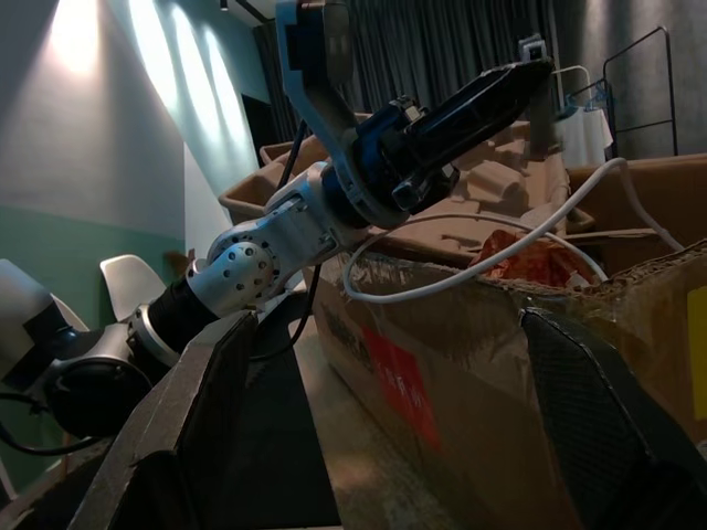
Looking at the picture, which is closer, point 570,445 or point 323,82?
point 570,445

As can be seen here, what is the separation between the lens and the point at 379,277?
0.952 ft

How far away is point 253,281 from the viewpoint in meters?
0.30

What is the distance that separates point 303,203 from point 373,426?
0.24 meters

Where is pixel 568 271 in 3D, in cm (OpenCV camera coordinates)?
(12.0, 0.6, 25.1)

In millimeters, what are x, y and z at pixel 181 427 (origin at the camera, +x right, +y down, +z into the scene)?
(-26, 26, 68)

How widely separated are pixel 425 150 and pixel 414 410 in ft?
0.57

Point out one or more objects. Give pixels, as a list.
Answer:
- teal wall (101,133)

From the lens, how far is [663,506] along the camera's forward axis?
0.07 metres

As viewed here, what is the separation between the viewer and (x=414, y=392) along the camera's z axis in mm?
293

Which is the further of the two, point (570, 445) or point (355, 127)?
point (355, 127)

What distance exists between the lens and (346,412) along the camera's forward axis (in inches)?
18.27

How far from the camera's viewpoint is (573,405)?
82 millimetres

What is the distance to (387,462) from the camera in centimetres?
36.8

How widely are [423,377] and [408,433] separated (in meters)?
0.09

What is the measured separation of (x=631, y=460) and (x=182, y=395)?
70mm

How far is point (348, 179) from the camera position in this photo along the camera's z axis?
0.857 ft

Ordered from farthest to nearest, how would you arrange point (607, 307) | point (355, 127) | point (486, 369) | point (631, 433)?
point (355, 127)
point (486, 369)
point (607, 307)
point (631, 433)
